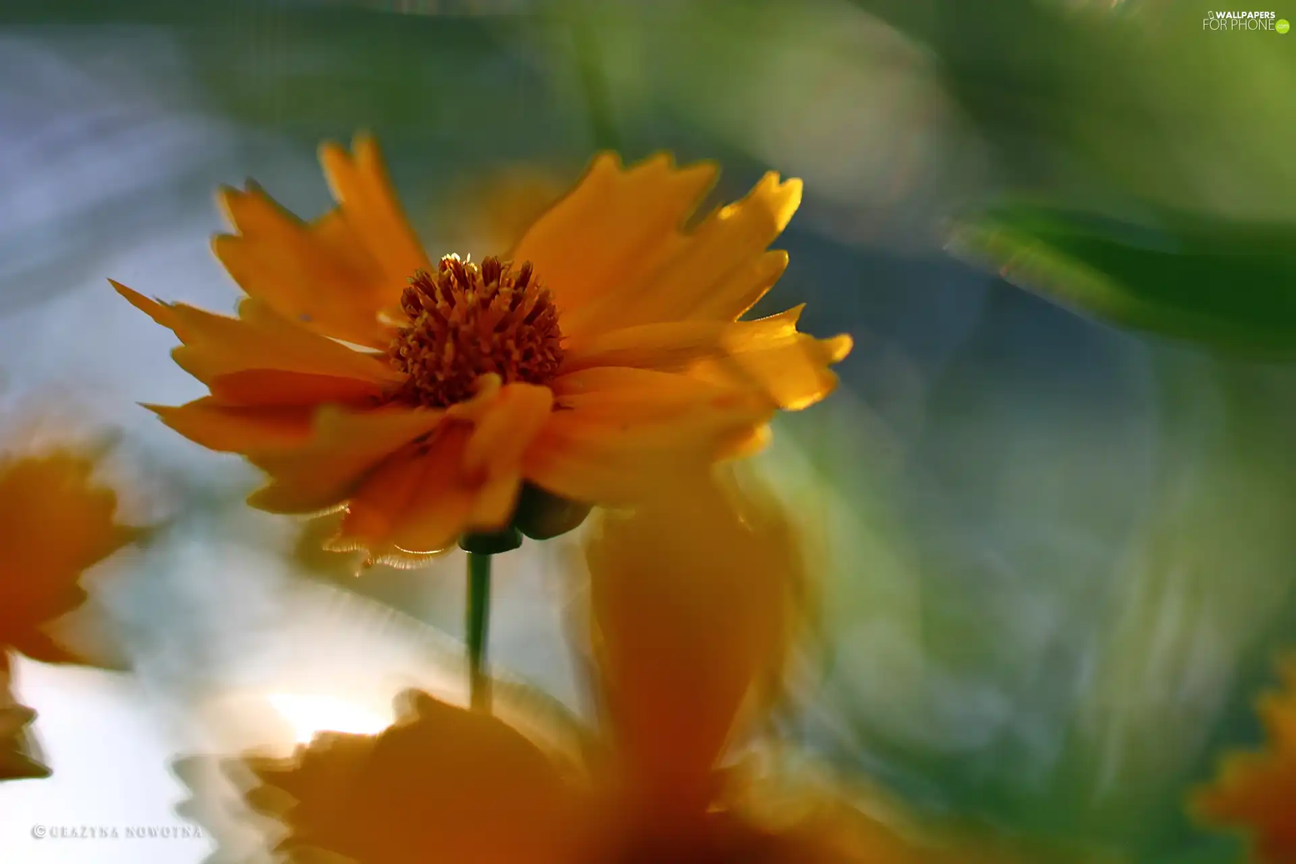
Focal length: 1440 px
Does the dark orange disc floret stretch wider than 3 centimetres?
no
Please, the length of the coreopsis flower near <493, 354>?
~5.3 centimetres
please estimate depth for the green stem
~8.7 centimetres
Quick one: depth of the dark orange disc floret?
~11.4 centimetres
Quick check: how far is the green stem near <478, 630> from the coreopsis flower near <493, 354>?
~3.3 centimetres
